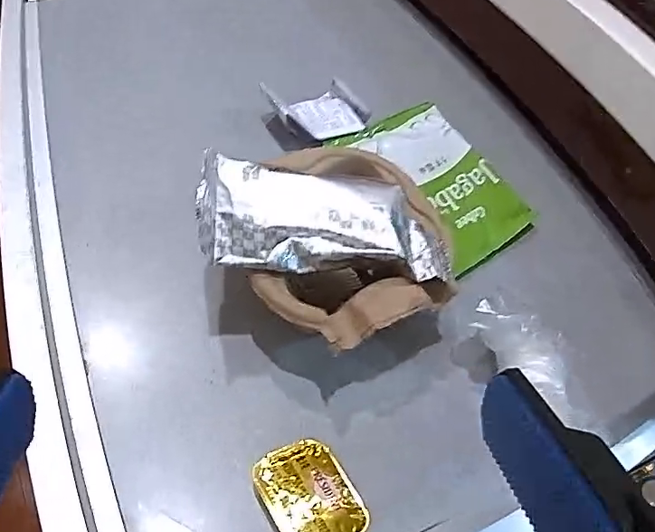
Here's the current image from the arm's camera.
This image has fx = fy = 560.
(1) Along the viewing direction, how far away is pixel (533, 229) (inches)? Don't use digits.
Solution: fourteen inches
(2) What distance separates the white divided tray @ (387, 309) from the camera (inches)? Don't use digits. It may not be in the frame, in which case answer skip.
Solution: skip
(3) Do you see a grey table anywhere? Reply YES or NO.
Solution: YES
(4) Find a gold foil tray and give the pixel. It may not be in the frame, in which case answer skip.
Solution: (309, 505)
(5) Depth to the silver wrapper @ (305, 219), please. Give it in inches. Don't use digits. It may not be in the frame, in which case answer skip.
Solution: ten inches
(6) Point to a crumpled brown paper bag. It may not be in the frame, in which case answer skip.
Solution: (352, 313)
